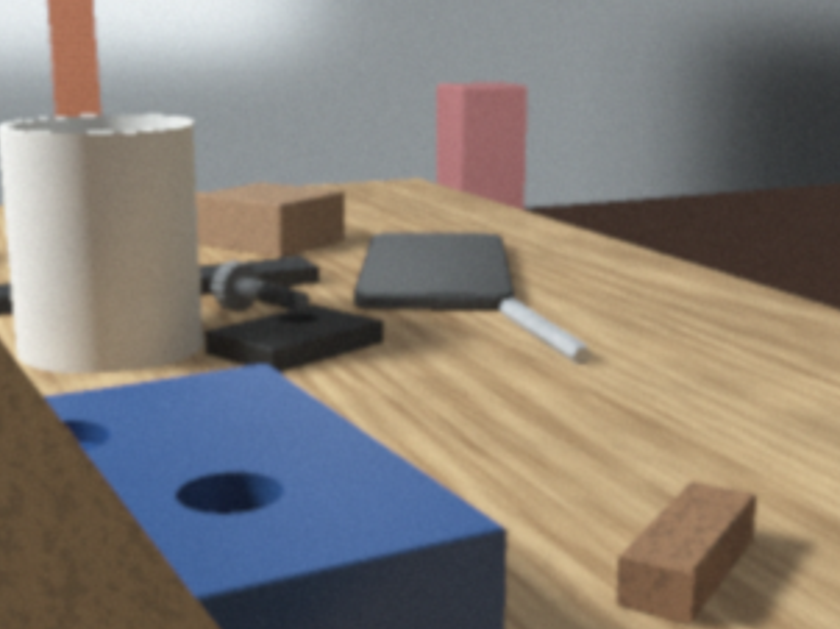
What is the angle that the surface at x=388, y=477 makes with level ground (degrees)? 0
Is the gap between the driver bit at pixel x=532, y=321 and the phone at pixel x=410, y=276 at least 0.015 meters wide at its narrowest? no
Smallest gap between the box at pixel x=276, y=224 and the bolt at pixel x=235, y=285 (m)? 0.112
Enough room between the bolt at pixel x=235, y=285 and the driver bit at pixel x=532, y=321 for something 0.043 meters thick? yes
